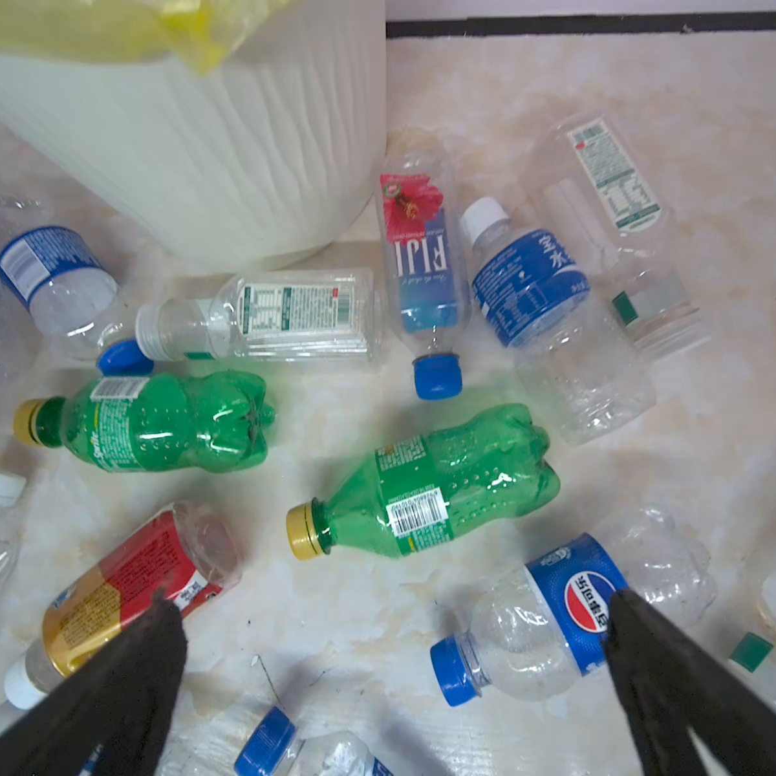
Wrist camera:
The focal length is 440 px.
Sweeping a vertical line from the image's left edge toward its right, would it reach the yellow cap near 301,531 before the green bottle near 456,478?
A: yes
B: no
=> A
If the robot clears objects from left to right in the image, which does it pick first, the yellow cap near 301,531 or the green bottle near 456,478?
A: the green bottle
B: the yellow cap
=> B
